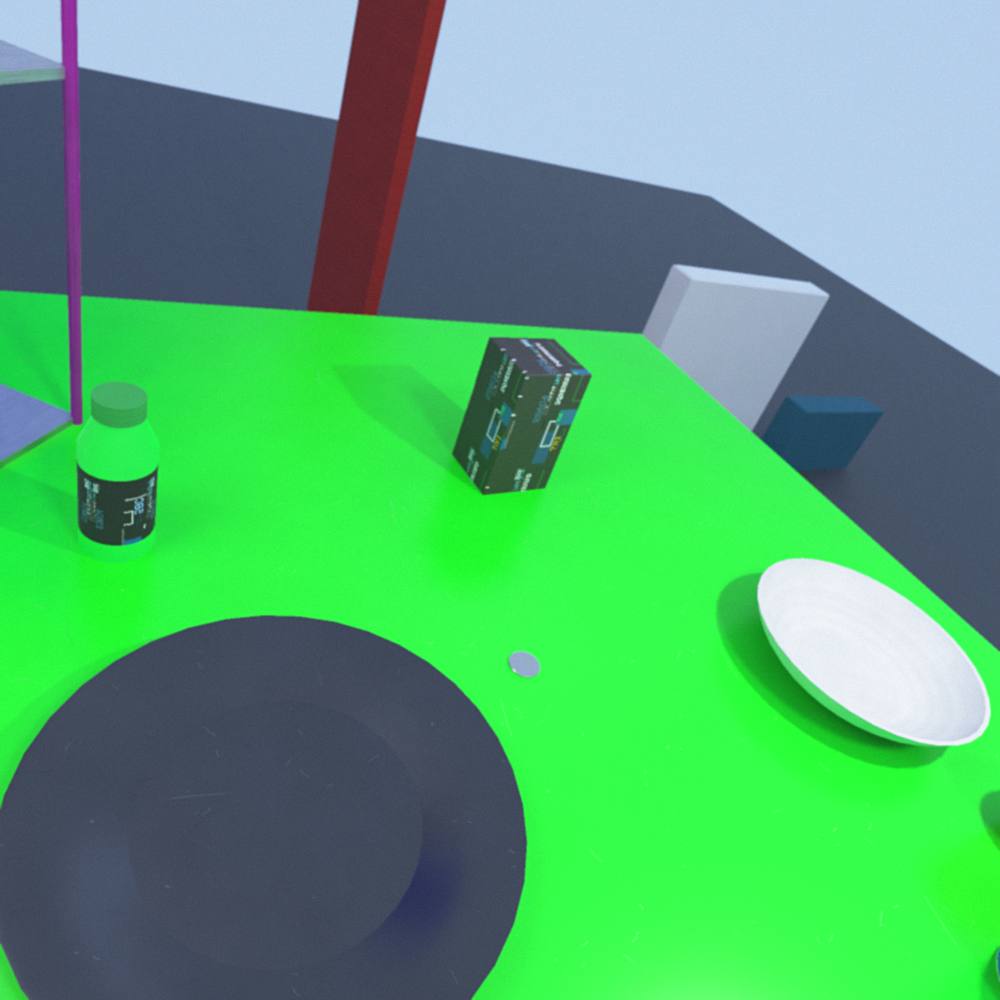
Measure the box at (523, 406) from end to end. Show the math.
True size ≈ 14.2 cm
Edges: (496, 493), (546, 338)
Apparent size = √((546 - 496)² + (493 - 338)²) = 163 px
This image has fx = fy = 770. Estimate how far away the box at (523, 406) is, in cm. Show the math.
Distance from the camera = focal length × true size / apparent size = 770 × 14.2 / 163 = 67.1 cm
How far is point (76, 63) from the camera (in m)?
0.454
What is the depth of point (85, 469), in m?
0.460
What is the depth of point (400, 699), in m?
0.468
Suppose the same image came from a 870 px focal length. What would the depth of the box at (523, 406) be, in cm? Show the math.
Distance from the camera = focal length × true size / apparent size = 870 × 14.2 / 163 = 75.8 cm
